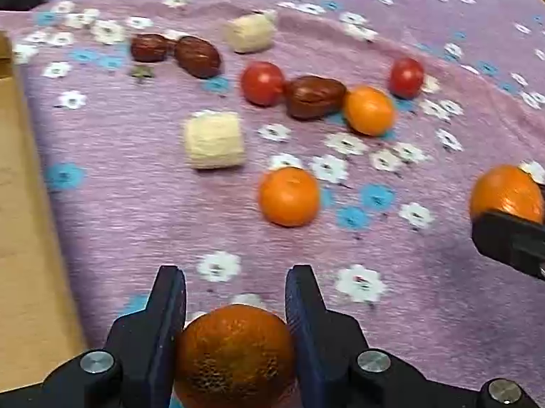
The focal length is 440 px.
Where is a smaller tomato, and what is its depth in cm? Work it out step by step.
Position in the image: (261, 82)
Edges: (258, 106), (265, 62)
Size in the image = √((265 - 258)² + (106 - 62)²) = 45 px
Physical size ≈ 3.0 cm
Distance from the camera = focal length × physical size / size in the image = 440 × 3.0 / 45 = 29.3 cm
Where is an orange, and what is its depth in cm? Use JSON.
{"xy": [233, 355], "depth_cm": 9.4}
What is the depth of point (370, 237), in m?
0.236
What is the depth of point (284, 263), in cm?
22.1
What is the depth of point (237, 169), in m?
0.262
